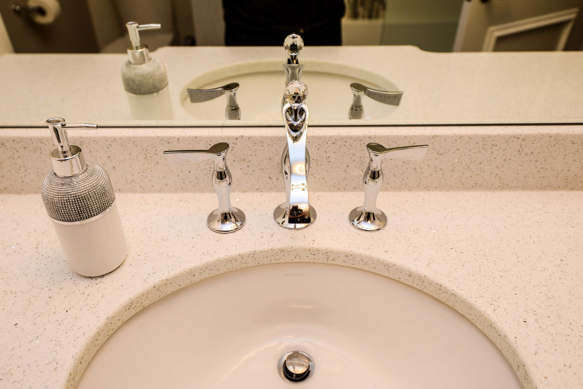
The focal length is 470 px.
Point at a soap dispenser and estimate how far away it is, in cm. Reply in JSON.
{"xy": [83, 206], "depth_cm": 48.7}
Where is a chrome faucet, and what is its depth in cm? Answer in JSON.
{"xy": [295, 162], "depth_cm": 56.0}
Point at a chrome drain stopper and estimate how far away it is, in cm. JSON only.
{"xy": [295, 366], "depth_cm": 61.2}
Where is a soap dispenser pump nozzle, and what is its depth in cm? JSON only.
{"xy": [65, 151], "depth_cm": 48.0}
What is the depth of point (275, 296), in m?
0.640
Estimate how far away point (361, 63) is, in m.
0.679
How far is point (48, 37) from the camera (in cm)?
66.4
